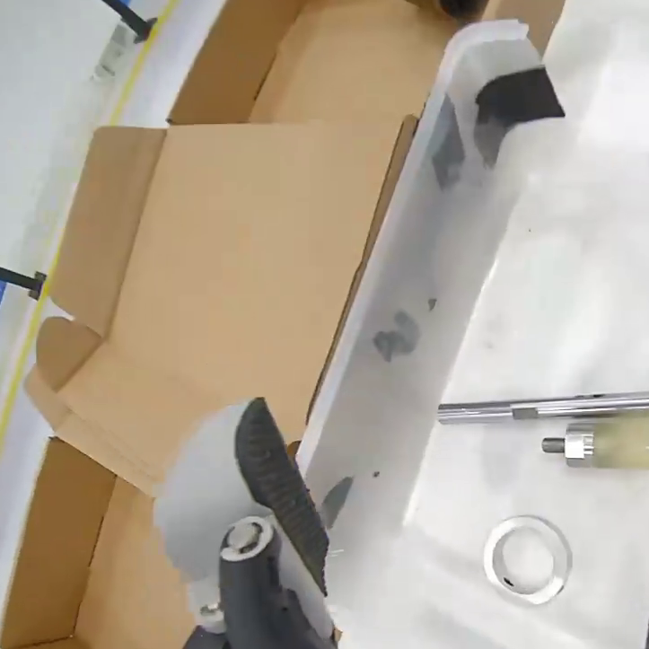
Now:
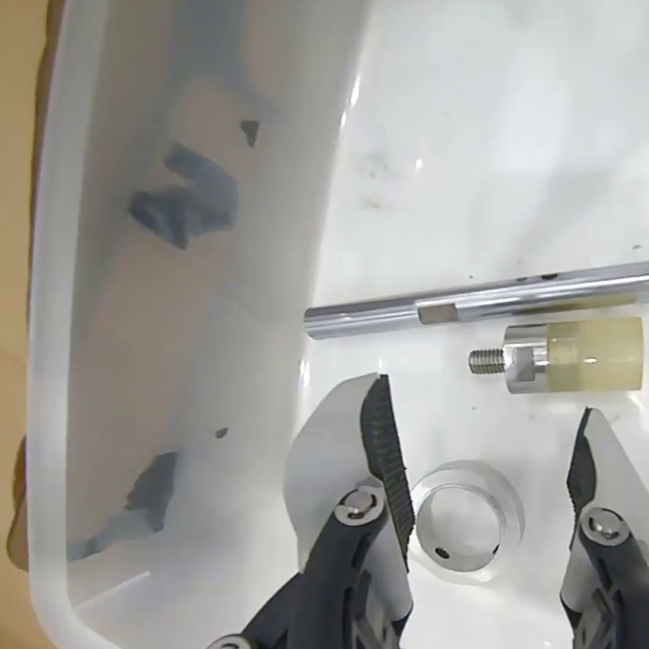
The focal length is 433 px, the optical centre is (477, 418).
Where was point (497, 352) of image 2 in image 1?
[561, 439]
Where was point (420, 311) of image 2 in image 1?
[513, 410]
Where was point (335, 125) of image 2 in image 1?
[474, 300]
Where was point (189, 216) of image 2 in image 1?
[397, 345]
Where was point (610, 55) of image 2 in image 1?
[641, 273]
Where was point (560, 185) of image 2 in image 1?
[608, 343]
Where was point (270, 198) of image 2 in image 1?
[433, 338]
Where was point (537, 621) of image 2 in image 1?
[575, 647]
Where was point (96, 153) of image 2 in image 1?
[369, 312]
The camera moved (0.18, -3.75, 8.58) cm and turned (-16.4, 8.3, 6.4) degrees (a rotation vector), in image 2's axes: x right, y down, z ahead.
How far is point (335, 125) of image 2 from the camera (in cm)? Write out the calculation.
Match in image 1: (474, 300)
Lens distortion: too large to triangulate
Depth ≈ 17.2 cm
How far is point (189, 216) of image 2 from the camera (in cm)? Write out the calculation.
Match in image 1: (397, 345)
Lens distortion: too large to triangulate
Depth ≈ 13.0 cm
